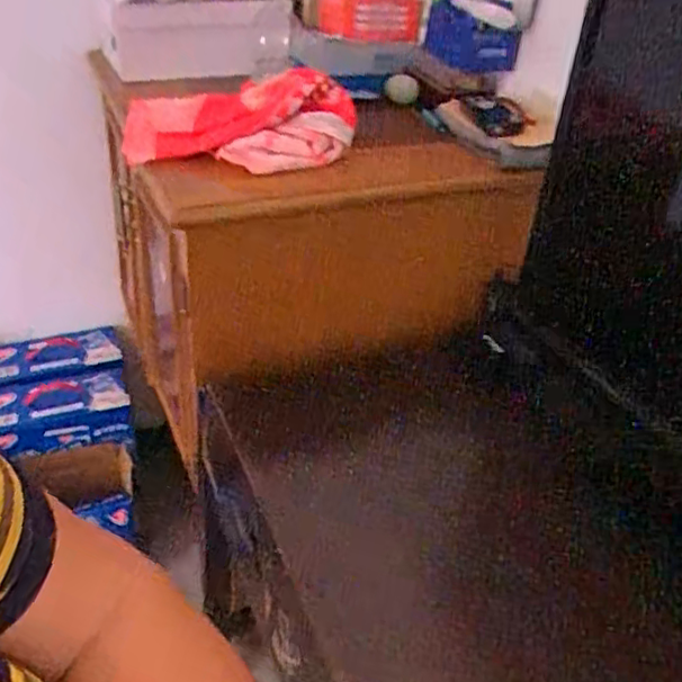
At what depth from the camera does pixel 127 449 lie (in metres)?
1.393

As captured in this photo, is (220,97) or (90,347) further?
(90,347)

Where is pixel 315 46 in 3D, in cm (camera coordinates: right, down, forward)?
(-3.7, -43.3, 101.0)

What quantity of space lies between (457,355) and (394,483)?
0.200 metres

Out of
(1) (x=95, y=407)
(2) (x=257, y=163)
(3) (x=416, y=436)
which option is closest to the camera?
(2) (x=257, y=163)

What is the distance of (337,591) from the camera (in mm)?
935

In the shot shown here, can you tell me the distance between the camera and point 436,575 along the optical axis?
0.893 meters

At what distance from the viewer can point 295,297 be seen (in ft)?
2.858

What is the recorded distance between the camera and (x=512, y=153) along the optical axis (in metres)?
0.868

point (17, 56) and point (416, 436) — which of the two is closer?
point (416, 436)

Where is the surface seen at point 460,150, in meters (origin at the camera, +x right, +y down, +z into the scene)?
(0.160, -0.255, 0.918)

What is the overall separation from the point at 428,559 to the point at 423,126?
0.579 metres

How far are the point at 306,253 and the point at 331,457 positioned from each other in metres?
0.276

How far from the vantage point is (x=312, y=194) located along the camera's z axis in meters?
0.813

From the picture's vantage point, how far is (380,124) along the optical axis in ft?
3.025

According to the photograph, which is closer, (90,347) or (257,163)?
(257,163)

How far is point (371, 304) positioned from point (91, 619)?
1.943 feet

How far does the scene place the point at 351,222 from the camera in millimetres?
838

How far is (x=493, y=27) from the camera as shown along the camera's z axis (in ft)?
2.780

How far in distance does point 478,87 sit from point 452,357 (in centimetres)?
35.9

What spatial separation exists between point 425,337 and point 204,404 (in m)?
0.312

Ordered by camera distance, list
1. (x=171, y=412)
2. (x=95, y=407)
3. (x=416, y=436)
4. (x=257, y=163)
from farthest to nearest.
(x=95, y=407)
(x=171, y=412)
(x=416, y=436)
(x=257, y=163)

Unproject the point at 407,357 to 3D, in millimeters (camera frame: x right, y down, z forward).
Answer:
(85, 21, 871)
